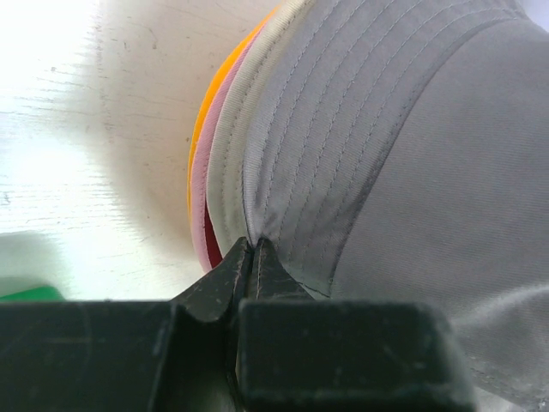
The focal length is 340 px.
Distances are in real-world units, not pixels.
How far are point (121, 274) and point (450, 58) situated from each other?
23.2 centimetres

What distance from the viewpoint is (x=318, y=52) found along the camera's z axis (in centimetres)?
12.5

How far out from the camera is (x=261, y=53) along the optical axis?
12.5cm

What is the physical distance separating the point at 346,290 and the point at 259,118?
2.87 inches

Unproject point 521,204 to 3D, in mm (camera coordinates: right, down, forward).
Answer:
(79, -1, 103)

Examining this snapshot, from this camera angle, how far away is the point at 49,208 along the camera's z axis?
195 millimetres

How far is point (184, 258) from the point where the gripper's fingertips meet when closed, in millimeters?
143

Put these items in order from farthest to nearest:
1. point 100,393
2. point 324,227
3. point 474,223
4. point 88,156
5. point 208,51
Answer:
point 208,51 → point 88,156 → point 324,227 → point 474,223 → point 100,393

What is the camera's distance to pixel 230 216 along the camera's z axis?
145 millimetres

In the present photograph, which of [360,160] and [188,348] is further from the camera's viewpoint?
[360,160]

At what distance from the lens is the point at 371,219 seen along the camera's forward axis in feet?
0.40

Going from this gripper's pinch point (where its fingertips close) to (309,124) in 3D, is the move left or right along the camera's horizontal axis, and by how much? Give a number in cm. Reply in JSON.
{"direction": "right", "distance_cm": 2.1}

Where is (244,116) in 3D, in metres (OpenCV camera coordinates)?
(-0.009, -0.036, 0.130)

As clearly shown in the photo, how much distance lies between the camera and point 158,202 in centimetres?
24.3

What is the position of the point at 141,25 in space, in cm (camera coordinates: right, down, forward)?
(-7.5, -10.9, 19.8)

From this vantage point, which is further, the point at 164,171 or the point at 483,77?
the point at 164,171

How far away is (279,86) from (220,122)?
0.03 metres

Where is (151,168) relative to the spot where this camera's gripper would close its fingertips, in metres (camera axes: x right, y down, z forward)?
(-0.075, -0.045, 0.082)

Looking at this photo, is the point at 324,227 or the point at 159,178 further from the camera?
the point at 159,178

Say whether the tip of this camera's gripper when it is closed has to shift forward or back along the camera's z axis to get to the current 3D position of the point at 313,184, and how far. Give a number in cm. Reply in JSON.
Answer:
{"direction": "back", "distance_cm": 2.0}

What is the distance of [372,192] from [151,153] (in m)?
0.16

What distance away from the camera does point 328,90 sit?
0.12 meters

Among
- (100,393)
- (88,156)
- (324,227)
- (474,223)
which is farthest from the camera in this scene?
(88,156)

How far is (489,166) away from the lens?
10.9 centimetres

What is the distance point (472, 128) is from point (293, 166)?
0.205 feet

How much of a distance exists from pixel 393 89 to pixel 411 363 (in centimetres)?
11.3

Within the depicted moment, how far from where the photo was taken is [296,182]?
0.427 feet
